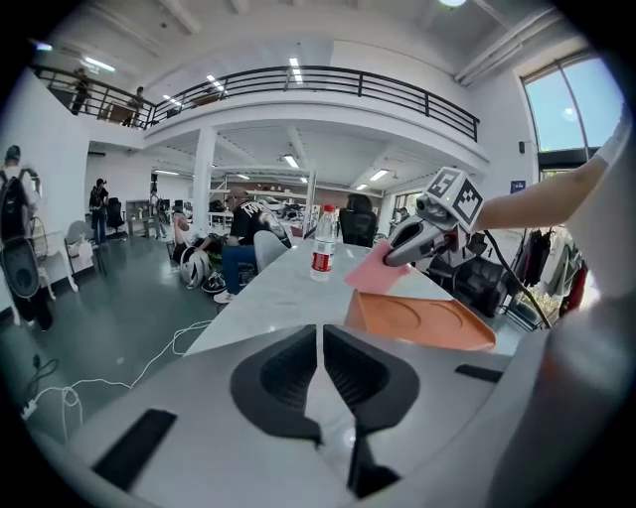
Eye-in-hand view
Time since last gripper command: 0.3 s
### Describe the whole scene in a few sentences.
A wide fisheye view shows a large, bright indoor workspace with white walls, a green-grey floor and a railed upper level. In front, a light-coloured table holds a bottle and an orange tray-like object, while a hand-held gripper on the right holds something pink. Several people are sitting or standing in the background.

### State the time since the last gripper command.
The last gripper command was 0.3 s ago.

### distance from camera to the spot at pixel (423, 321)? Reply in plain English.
I'd estimate 20.3cm.

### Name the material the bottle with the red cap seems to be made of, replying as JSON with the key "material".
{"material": "plastic"}

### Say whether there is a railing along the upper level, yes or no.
Yes, a dark railing.

